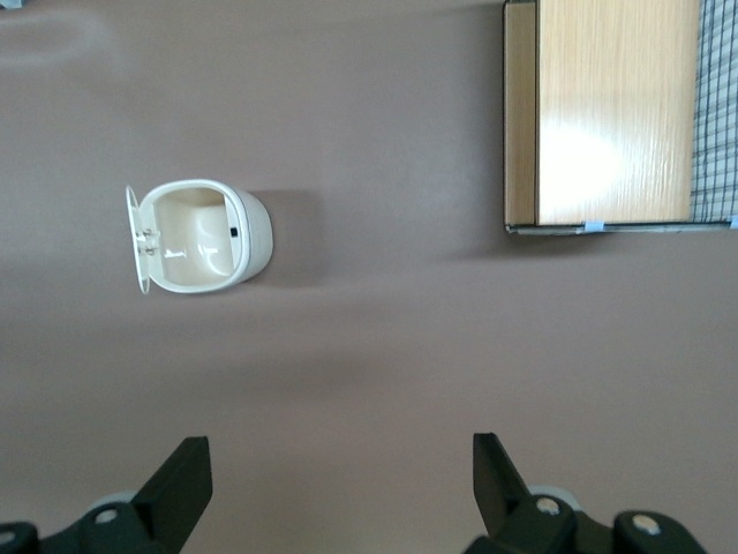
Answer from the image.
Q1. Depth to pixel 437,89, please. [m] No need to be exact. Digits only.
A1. 0.61

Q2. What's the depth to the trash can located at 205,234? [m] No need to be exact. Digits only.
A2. 0.57

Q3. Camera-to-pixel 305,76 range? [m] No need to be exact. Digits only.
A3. 0.62

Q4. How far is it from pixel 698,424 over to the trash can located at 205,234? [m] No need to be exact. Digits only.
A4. 0.74

